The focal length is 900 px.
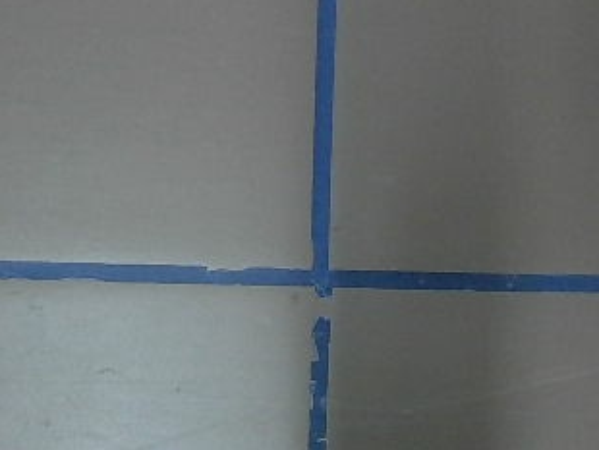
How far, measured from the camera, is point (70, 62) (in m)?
0.491

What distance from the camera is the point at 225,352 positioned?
49.6 cm

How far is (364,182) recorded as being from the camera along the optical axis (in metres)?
0.496

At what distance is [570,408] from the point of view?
0.501m

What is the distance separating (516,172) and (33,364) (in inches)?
11.30

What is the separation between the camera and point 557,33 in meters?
0.496

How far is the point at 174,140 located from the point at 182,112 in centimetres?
1.5

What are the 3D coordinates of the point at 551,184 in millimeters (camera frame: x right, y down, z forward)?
(137, -22, 497)

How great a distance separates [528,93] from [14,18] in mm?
278

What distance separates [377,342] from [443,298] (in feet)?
0.144

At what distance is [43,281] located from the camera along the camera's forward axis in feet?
1.617

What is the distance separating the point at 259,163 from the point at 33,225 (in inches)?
5.07

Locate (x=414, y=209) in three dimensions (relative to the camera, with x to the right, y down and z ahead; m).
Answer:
(0.063, -0.008, 0.497)

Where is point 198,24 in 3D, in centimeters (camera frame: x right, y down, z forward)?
(-5.4, -10.7, 49.2)

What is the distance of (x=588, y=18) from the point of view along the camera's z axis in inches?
19.52

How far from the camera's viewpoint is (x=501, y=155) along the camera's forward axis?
497 mm

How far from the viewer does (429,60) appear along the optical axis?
495 mm

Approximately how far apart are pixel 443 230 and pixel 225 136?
0.427ft
